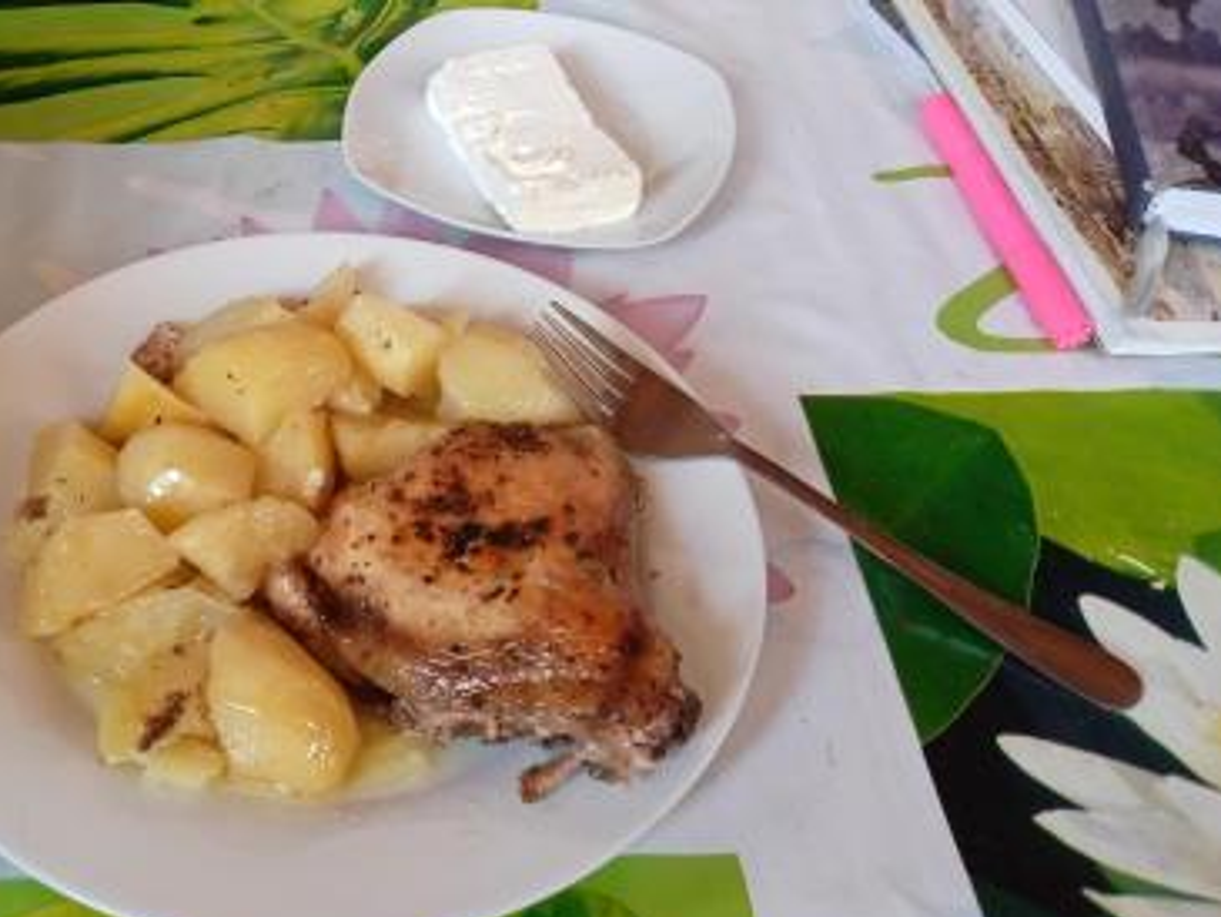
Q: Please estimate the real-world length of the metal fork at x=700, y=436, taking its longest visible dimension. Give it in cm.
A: About 20.8 cm.
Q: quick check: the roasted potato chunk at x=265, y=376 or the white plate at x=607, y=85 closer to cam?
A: That's the roasted potato chunk.
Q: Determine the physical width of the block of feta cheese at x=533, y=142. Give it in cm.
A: It's about 4.7 cm across.
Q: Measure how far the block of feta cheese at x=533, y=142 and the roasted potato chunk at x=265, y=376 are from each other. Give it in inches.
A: Somewhere around 6.4 in.
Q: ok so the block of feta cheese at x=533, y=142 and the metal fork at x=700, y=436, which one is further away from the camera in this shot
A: It's the block of feta cheese.
